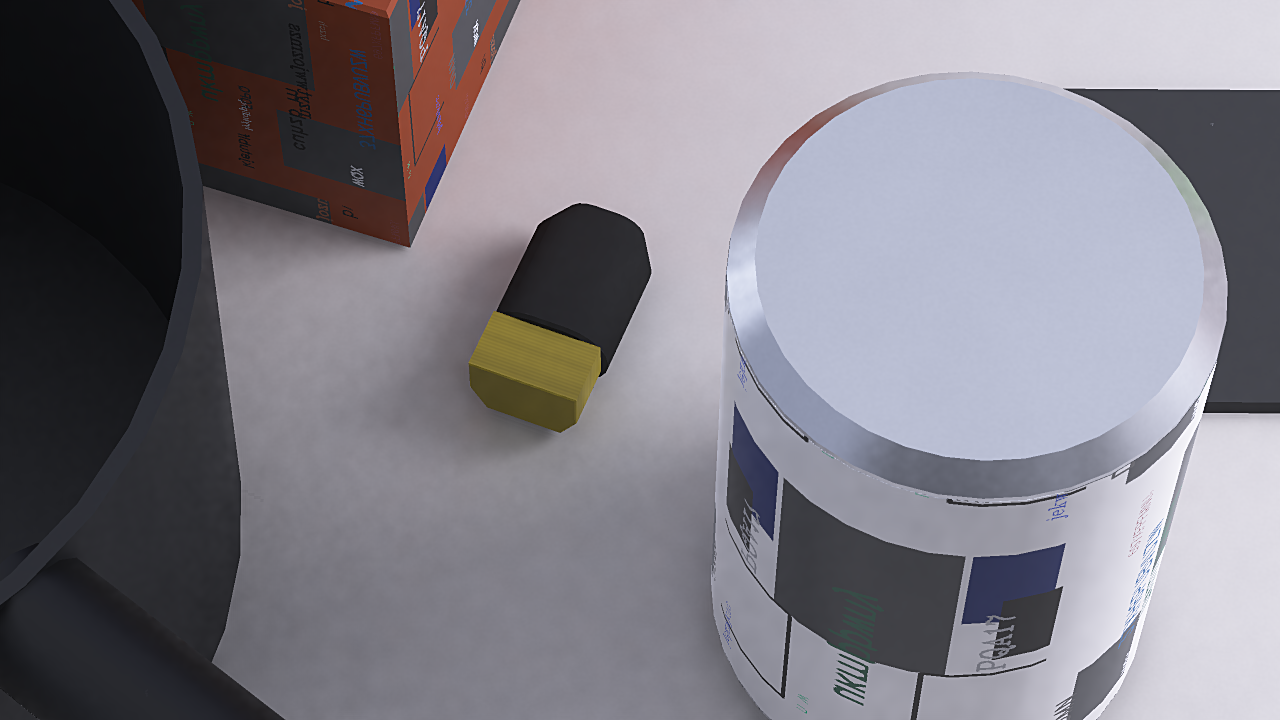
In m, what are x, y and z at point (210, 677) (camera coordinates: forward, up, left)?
(0.517, -0.045, 0.061)

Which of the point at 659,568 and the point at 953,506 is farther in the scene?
the point at 659,568

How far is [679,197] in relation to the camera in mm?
675

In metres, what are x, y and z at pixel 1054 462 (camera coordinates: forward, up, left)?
(0.523, -0.015, -0.059)

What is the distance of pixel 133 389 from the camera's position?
0.649 meters

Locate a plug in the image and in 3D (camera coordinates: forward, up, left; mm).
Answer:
(561, 316), at (643, 8, 14)

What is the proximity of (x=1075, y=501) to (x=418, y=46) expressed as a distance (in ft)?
0.530

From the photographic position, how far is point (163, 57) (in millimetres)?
574

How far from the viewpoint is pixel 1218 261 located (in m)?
0.542

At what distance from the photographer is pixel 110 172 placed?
25.00 inches

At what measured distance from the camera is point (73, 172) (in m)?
0.650

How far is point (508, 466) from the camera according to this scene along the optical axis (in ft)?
2.120

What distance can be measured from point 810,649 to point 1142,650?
0.245ft

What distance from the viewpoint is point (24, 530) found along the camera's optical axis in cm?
63.5

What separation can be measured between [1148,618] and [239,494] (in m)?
0.159

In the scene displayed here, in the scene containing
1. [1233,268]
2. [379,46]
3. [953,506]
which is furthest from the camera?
[1233,268]

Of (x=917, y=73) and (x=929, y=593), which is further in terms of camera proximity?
(x=917, y=73)

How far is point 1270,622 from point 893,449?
13.4 centimetres
